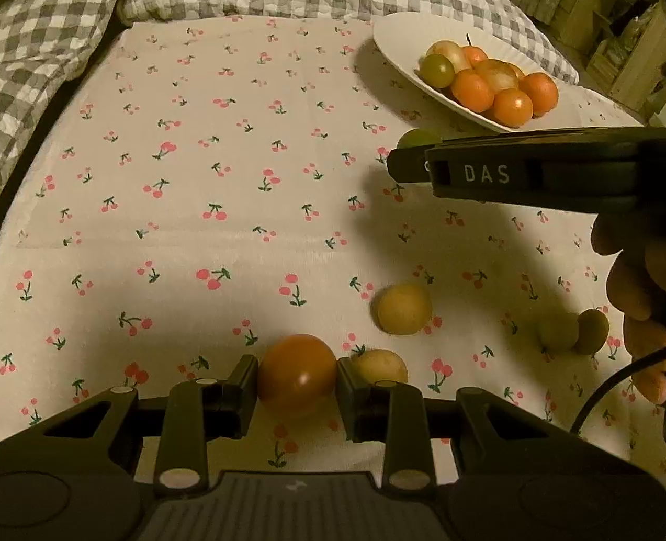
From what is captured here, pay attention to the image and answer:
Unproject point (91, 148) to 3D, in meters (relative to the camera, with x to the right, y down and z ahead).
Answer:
(-0.166, -0.086, 0.225)

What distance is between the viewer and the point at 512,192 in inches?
4.21

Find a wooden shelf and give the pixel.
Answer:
(621,12)

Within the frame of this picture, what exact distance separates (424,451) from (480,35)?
17.06 inches

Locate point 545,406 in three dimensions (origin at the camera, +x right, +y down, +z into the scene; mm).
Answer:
(125, 77, 191)

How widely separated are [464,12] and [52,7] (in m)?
0.46

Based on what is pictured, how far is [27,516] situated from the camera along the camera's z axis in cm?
3.7

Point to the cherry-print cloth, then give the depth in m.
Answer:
(203, 169), 0.230 m

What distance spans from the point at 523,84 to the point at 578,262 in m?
0.16

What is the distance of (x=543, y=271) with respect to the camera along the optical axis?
0.24m

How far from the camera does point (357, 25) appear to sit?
361 millimetres

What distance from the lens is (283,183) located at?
23.5cm

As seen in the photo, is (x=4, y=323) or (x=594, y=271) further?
(x=594, y=271)

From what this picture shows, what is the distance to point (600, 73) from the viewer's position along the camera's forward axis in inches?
58.06

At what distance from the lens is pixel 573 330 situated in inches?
7.90

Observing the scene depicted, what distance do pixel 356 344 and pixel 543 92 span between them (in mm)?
276

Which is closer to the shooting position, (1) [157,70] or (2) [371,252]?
(2) [371,252]

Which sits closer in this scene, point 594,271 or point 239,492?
point 239,492

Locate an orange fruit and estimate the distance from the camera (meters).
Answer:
[297,374], 0.136 meters

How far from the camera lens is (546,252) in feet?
0.82
